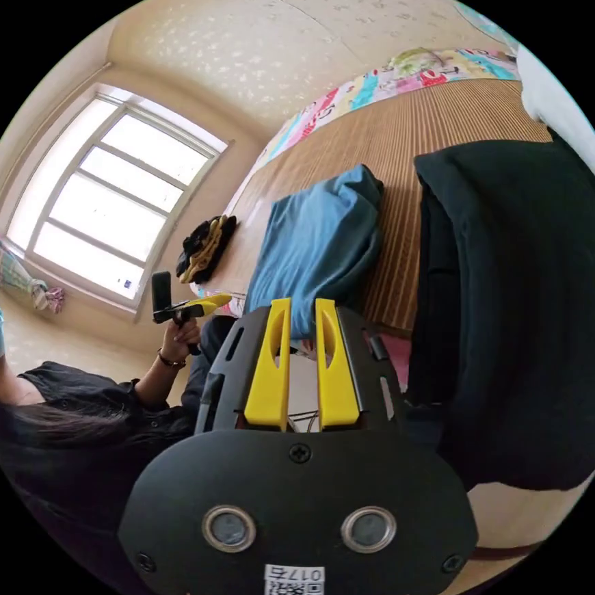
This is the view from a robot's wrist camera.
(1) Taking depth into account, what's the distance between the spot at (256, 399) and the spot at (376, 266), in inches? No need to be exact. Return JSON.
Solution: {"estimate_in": 7}
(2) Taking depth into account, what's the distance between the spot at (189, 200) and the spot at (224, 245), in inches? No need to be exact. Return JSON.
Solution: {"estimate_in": 42}
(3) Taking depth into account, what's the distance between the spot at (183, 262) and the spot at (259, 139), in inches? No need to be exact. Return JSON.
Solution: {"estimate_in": 69}
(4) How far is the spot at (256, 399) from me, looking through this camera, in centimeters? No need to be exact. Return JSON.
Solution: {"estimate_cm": 6}
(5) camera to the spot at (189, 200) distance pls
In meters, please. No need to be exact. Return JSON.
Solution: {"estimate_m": 1.34}
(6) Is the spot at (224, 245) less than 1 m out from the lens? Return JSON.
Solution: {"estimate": true}
